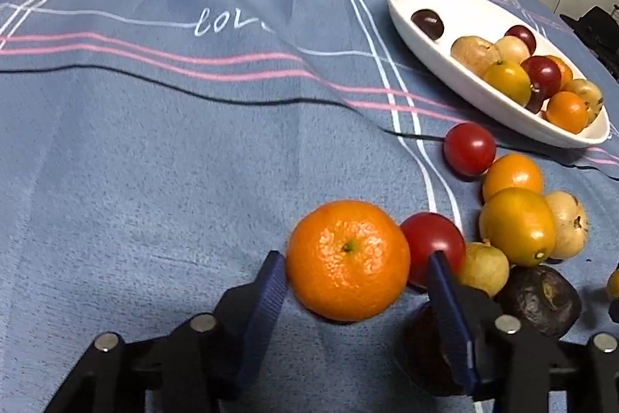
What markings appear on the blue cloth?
Pink, white and black lines, and white lettering.

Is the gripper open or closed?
It is open.

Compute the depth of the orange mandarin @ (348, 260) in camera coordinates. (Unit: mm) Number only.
108

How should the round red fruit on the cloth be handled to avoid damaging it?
Grip it gently, without squeezing.

